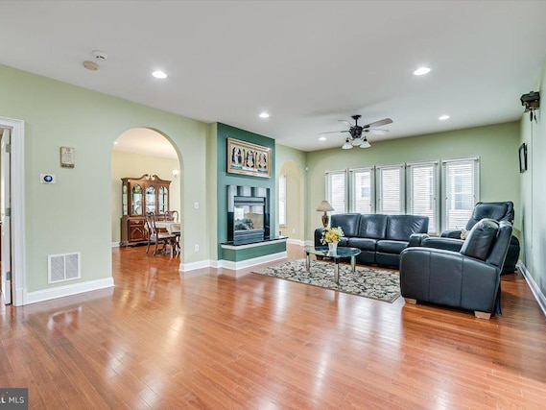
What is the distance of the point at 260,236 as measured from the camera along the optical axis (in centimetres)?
654

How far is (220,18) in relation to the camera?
2458mm

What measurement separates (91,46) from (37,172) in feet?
5.64

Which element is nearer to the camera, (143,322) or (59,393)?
(59,393)

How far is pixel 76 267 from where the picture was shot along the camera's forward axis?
3829 millimetres

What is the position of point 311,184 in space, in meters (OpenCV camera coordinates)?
(1.15, -0.61, 8.64)

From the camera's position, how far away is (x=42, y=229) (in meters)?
3.53

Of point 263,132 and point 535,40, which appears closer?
point 535,40

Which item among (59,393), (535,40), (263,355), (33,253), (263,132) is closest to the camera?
(59,393)

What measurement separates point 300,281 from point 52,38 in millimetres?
4164

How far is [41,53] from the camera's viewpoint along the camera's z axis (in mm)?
2997

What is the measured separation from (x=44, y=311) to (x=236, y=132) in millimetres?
4324

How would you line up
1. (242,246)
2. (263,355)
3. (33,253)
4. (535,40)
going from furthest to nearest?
(242,246), (33,253), (535,40), (263,355)

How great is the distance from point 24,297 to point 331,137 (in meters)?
6.25

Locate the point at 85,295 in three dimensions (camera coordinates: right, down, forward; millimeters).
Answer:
(-2480, 1194, 3765)

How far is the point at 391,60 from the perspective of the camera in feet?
10.5

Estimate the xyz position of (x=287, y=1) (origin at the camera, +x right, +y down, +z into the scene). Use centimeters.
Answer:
(11, -159, 225)

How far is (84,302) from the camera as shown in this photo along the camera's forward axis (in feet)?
11.4

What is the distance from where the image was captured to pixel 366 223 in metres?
6.37

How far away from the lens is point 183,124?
5.26 m

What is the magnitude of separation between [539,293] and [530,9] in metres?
3.09

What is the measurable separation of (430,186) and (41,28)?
702cm
